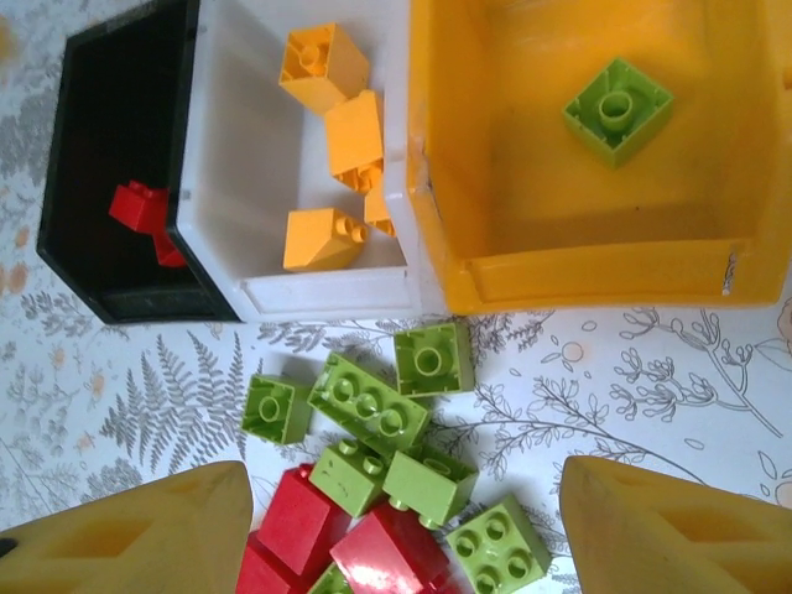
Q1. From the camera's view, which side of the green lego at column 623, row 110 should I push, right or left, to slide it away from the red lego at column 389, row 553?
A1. left

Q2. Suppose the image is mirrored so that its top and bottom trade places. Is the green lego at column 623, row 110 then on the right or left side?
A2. right

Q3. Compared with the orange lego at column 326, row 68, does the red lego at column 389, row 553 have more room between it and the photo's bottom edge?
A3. no

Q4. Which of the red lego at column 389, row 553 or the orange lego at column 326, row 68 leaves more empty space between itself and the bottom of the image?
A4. the orange lego

